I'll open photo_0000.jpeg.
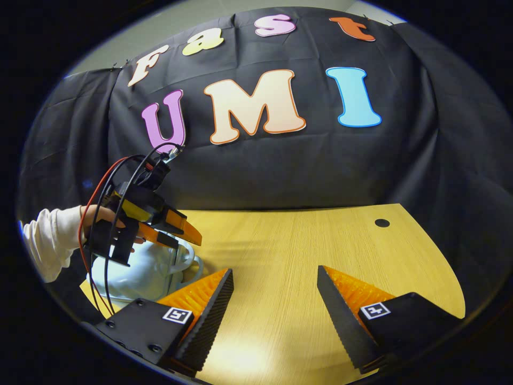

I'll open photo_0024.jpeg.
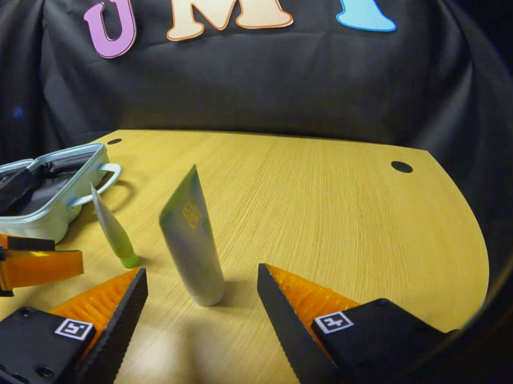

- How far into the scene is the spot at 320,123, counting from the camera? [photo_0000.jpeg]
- Approx. 0.565 m
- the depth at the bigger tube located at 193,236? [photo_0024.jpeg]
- Approx. 0.142 m
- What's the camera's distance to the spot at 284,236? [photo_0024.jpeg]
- Approx. 0.307 m
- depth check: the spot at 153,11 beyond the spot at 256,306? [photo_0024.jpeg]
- Yes
